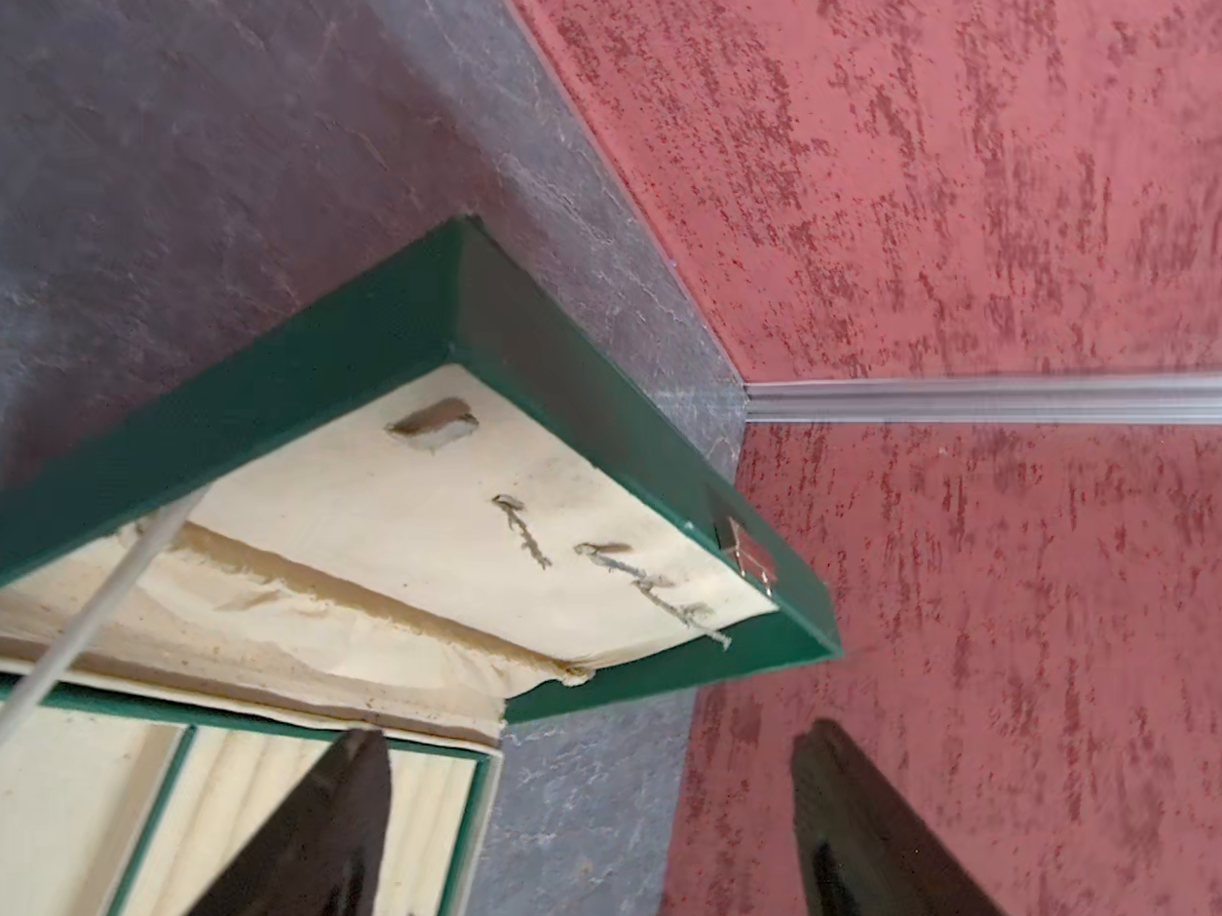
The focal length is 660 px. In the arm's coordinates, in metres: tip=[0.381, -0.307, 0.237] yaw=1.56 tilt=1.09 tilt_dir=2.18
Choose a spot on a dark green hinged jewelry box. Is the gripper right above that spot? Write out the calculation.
Dark green hinged jewelry box: at (463, 547)
Spot straight below the gripper: (84, 598)
Error right in the picture ≈ 0.069 m
Error up in the picture ≈ 0.012 m
Picture right, in the arm's axes = (cos(yaw), sin(yaw)) = (cos(1.56), sin(1.56)) = (0.011, 1.000)
Picture up, in the arm's axes = (-sin(yaw), cos(yaw)) = (-1.000, 0.011)
Move = error right * picture right + error up * picture up = 0.069 * (0.011, 1.000) + 0.012 * (-1.000, 0.011) = (-0.011, 0.069) m
Goal = tip + move = (0.381, -0.307) + (-0.011, 0.069) = (0.370, -0.238) m
Distance to move = sqrt((-0.011)^2 + 0.069^2) = 0.070 m
Lined up (within 0.02 m)? 0.070 >= 0.02, so no
